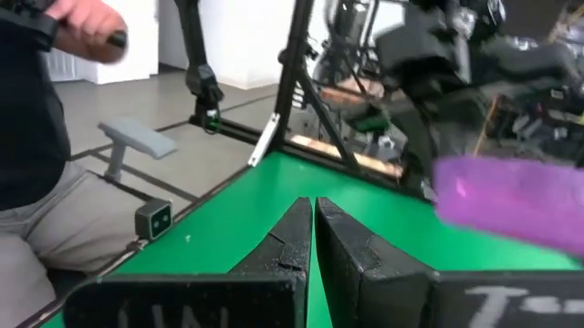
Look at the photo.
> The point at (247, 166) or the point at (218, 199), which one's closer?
point at (218, 199)
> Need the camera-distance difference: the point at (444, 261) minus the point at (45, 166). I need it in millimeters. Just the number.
-100
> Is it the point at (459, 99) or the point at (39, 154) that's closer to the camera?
point at (459, 99)
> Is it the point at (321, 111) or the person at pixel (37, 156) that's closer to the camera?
person at pixel (37, 156)
